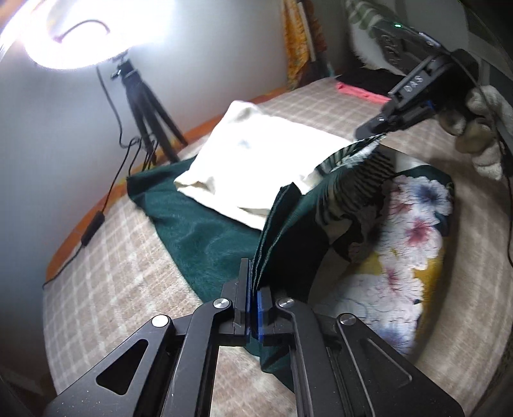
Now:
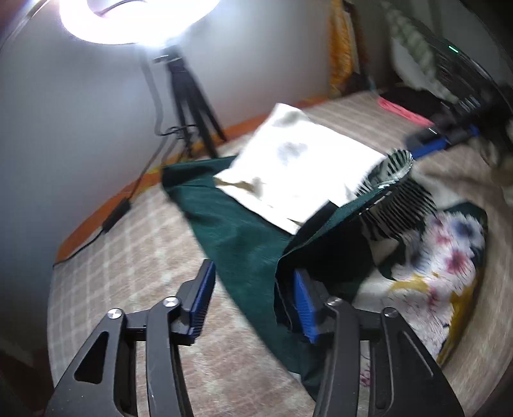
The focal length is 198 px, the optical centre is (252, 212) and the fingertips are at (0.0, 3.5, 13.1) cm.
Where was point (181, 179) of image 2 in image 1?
[144, 187]
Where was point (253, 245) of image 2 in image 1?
[208, 239]
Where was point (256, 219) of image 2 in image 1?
[211, 214]
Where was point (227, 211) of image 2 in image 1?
[186, 211]
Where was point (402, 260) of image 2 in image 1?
[359, 237]
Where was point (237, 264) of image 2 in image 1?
[196, 258]
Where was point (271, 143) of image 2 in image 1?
[226, 141]
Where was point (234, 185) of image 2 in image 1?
[192, 186]
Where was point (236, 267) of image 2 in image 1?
[195, 261]
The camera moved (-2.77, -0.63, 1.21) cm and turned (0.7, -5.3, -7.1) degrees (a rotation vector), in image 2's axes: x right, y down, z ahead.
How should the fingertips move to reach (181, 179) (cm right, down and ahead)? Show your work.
Same point in image 1: (144, 187)
Lens distortion: too large to triangulate
Estimated depth: about 25.2 cm
Right of the camera: about -9.5 cm
Down from the camera: about -4.3 cm
Offset = (right, down, depth) - fingertips = (-9.5, -4.3, 25.2) - (0.0, 3.5, 13.1) = (-9.5, -7.8, 12.1) cm
Between the fingers? no
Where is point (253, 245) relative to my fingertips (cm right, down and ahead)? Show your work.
Same point in image 1: (208, 239)
Lens distortion: small
With the camera's turn undone = (208, 239) rotated by (-0.7, 5.3, 7.1) degrees = (224, 237)
Parallax in x = 224 - 253 = -29 px
Pixels from centre = 224 - 252 = -28 px
Depth = (focal length * move right - pixels from centre * move ahead) / parallax = (198 * (-2.77) - (-28) * 1.21) / (-29) = (-548.46 - (-33.88)) / (-29) = -514.58 / (-29) = 17.7 cm
Right of the camera = (x - centre x) * depth / focal length = (253 - 252) * 17.7 / 198 = 0.1 cm
Down from the camera = (y - centre y) * depth / focal length = (245 - 212) * 17.7 / 198 = 3.0 cm
Offset = (right, down, depth) - fingertips = (0.1, 3.0, 17.7) - (0.0, 3.5, 13.1) = (0.1, -0.5, 4.6) cm
Between the fingers? no
